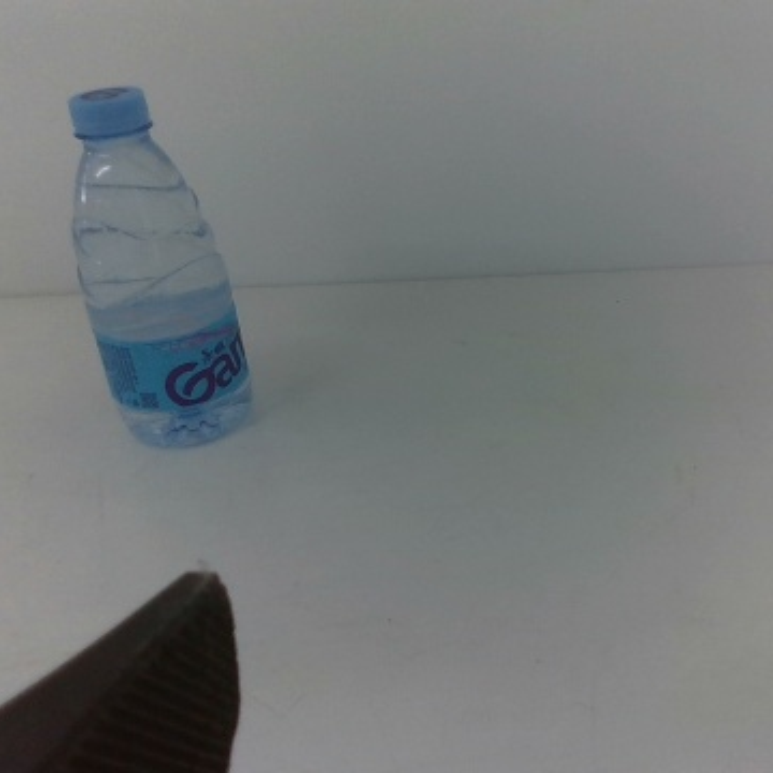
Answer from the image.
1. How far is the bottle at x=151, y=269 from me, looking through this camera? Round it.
44cm
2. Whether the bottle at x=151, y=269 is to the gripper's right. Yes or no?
No
